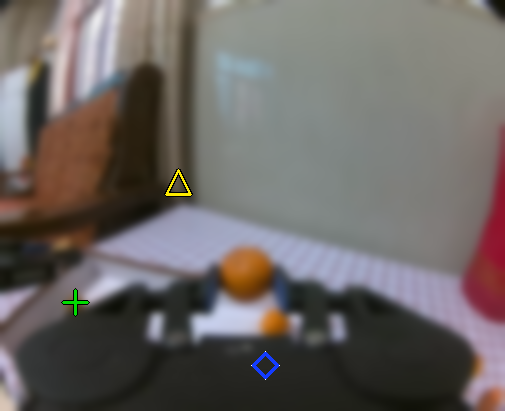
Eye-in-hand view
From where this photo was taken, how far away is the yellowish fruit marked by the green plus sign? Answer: 22.3 centimetres
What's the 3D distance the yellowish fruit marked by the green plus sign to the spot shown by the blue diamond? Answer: 29.1 centimetres
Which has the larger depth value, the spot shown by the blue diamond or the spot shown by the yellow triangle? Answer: the spot shown by the yellow triangle
